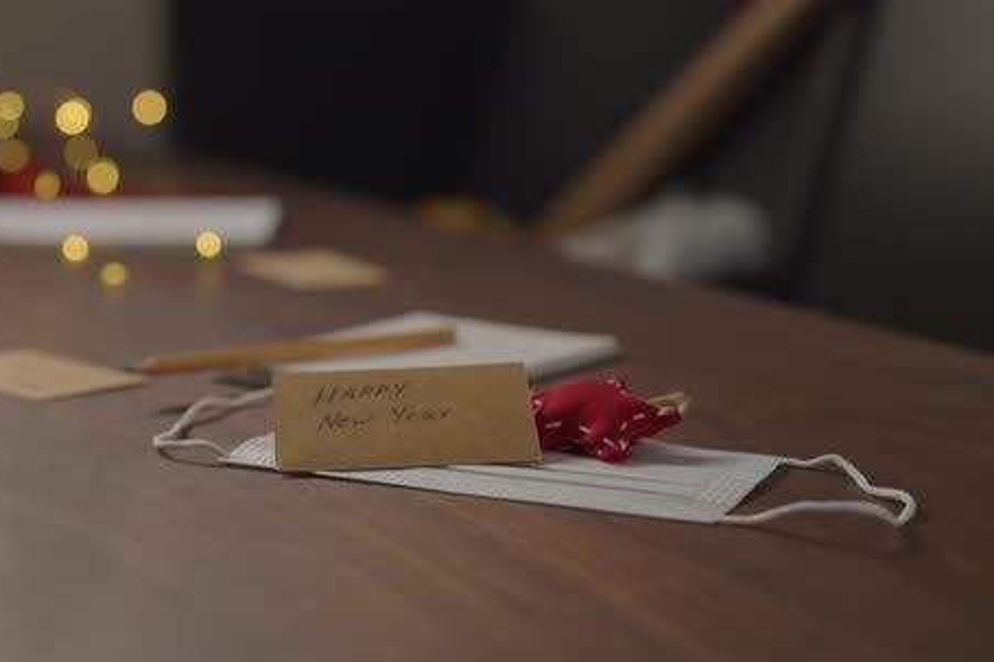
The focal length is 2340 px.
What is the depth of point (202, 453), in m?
0.807
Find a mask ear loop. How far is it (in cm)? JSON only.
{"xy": [837, 503], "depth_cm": 73.8}
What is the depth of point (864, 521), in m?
0.744
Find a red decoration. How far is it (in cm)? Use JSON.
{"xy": [597, 418], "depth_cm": 79.5}
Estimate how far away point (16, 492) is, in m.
0.761
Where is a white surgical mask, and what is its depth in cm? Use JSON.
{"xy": [593, 481], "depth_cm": 77.2}
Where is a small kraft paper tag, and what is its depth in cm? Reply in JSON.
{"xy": [403, 418], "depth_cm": 79.6}
